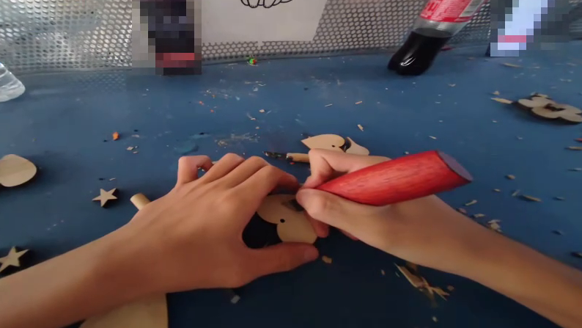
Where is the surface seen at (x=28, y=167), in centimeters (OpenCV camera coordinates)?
(-26.8, 1.1, 19.4)

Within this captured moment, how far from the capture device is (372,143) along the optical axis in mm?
309

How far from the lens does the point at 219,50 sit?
1.208 ft

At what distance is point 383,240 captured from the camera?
0.544ft

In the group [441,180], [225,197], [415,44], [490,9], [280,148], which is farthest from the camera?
[490,9]

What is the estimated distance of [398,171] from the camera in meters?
0.15

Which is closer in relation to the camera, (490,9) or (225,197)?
(225,197)

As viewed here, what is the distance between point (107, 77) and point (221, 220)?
1.309 ft

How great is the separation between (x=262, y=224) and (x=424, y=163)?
5.33 inches

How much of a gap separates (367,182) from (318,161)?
0.04 meters

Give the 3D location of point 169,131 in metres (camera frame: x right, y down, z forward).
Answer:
(-0.151, -0.051, 0.267)

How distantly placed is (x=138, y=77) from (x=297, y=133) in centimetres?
30.9

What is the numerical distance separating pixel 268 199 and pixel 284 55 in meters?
0.38

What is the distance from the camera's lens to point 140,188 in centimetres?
21.0

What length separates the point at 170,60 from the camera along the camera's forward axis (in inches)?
13.53

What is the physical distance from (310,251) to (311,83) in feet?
1.04

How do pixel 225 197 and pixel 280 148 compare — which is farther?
pixel 280 148

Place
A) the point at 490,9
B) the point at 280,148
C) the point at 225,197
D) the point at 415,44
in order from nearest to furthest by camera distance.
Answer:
the point at 225,197 → the point at 280,148 → the point at 415,44 → the point at 490,9

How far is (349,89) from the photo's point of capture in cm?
38.5

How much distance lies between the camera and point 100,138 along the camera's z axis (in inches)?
9.52

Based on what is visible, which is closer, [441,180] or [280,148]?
[441,180]

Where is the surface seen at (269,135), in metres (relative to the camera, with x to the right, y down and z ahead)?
(-0.025, -0.046, 0.287)

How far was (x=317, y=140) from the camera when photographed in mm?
292
